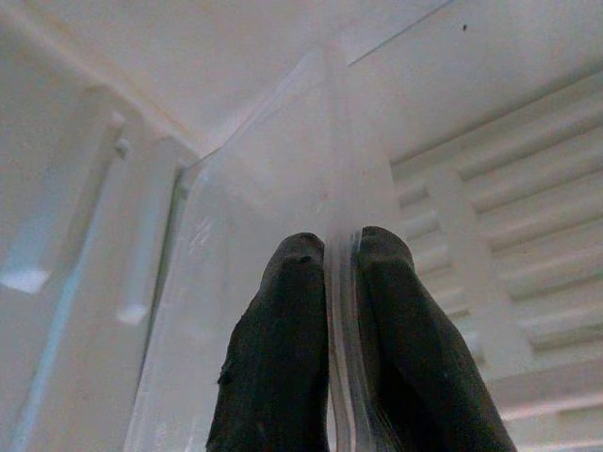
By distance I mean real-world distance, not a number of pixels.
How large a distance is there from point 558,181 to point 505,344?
12.4 centimetres

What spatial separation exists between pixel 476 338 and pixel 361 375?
0.751 ft

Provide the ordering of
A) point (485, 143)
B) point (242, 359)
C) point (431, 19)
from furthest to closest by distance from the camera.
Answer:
point (485, 143), point (431, 19), point (242, 359)

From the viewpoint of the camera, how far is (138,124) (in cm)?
27.1

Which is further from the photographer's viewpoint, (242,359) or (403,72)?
(403,72)

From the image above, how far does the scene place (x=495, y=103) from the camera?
0.287 meters

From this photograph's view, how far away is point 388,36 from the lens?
9.57 inches

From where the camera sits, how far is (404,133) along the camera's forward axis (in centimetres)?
30.8

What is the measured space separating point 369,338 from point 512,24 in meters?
0.254

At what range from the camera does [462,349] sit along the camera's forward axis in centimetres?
6.1

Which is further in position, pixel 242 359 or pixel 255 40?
pixel 255 40

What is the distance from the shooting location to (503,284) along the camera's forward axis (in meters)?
0.264

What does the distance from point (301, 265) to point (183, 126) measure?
0.807 ft

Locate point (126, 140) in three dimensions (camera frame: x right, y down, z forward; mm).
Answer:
(-118, -55, 259)

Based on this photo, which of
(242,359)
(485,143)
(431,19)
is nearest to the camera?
(242,359)

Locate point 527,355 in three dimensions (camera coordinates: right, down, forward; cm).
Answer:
(14.4, 8.5, 23.8)

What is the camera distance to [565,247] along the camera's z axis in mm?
253

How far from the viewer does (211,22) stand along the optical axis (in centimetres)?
23.2

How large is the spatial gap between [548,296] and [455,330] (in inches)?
9.04

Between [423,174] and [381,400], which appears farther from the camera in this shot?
[423,174]

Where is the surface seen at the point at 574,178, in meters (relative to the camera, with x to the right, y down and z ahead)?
(0.195, -0.030, 0.267)

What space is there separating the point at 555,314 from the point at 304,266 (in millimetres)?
238

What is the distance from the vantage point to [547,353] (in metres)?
0.233
